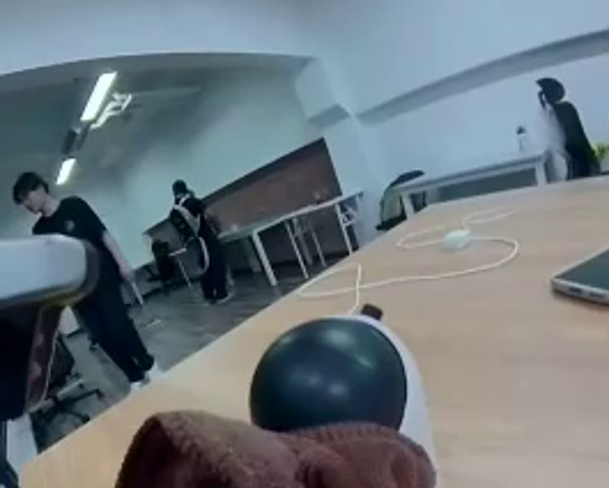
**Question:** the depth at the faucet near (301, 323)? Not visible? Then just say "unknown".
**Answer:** unknown

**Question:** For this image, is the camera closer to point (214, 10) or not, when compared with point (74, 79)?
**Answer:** No

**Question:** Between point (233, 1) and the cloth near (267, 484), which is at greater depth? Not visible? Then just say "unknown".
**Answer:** Point (233, 1)

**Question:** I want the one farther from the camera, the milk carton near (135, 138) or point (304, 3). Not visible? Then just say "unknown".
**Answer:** unknown

